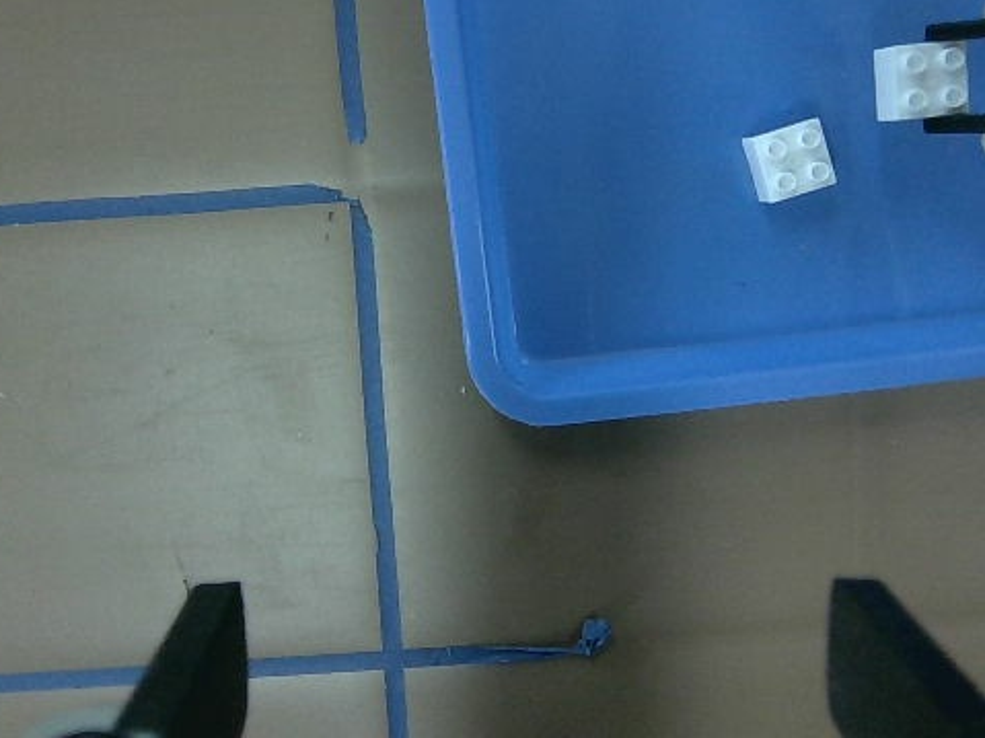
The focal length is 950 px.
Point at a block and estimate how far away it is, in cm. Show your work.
Pixel: (788, 157)
Opposite edges: (750, 173), (827, 150)
Size in the image = √((827 − 750)² + (173 − 150)²) = 80 px
Real size ≈ 3.6 cm
Depth = focal length × real size ÷ size in the image = 950 × 3.6 ÷ 80 = 42.8 cm
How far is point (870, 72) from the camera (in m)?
0.460
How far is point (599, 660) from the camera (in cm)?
48.7
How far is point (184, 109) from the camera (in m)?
0.466
